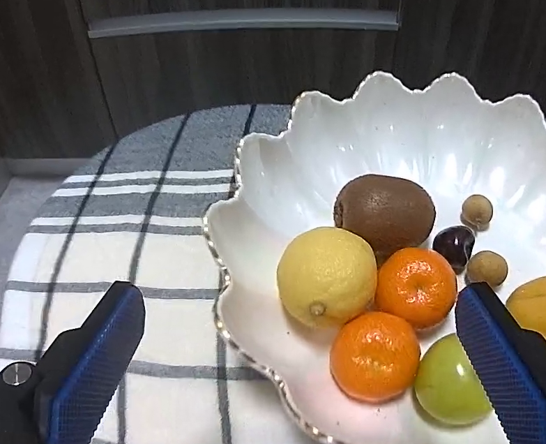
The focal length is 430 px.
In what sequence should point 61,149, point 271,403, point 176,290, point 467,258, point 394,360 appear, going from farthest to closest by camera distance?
1. point 61,149
2. point 176,290
3. point 467,258
4. point 271,403
5. point 394,360

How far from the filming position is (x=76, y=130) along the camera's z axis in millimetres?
908

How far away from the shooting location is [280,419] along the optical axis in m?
0.220

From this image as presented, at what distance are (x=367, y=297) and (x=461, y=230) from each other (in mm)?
90

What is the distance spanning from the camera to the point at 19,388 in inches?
2.70

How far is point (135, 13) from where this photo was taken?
691 millimetres

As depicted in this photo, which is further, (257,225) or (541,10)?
(541,10)

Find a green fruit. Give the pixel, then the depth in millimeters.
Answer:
(450, 381), 179 millimeters

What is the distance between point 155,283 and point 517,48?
30.68 inches

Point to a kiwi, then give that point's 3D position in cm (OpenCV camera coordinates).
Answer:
(383,206), at (6.4, -0.8, 24.2)

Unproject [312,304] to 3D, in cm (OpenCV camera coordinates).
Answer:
(1.9, 4.0, 20.6)

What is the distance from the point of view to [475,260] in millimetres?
247

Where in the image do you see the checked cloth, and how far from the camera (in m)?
[138, 240], 0.306 m

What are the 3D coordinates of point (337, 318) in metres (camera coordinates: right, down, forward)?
(0.031, 0.048, 0.208)

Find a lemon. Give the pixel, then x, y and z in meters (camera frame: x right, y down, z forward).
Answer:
[326, 276], at (0.026, 0.027, 0.207)

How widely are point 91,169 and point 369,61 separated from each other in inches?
22.60

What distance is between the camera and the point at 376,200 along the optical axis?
9.58 inches

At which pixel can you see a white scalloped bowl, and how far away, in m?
[445, 128], 0.309 m

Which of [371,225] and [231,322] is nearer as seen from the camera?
[231,322]

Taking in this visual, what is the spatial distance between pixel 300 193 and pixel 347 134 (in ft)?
0.194

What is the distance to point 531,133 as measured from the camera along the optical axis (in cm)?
28.3

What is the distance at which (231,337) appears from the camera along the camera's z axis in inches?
7.23
